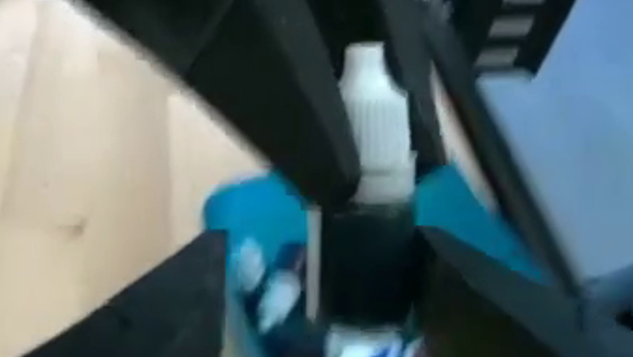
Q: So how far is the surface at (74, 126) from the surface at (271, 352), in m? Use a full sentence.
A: The distance separating the surface at (74, 126) and the surface at (271, 352) is roughly 0.188 meters.
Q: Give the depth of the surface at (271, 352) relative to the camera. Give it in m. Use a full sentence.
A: Relative to the camera, the surface at (271, 352) sits at a depth of 0.291 meters.
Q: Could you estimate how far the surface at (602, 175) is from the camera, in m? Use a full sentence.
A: From the viewpoint of this photo, the surface at (602, 175) is 1.626 meters away.
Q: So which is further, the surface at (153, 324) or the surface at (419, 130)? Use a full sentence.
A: Comparing how far the surface at (153, 324) and the surface at (419, 130) are from the camera, the farther is the surface at (419, 130).
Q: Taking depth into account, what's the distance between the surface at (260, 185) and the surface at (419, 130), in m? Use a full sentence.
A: The direct distance between the surface at (260, 185) and the surface at (419, 130) works out to 0.167 meters.
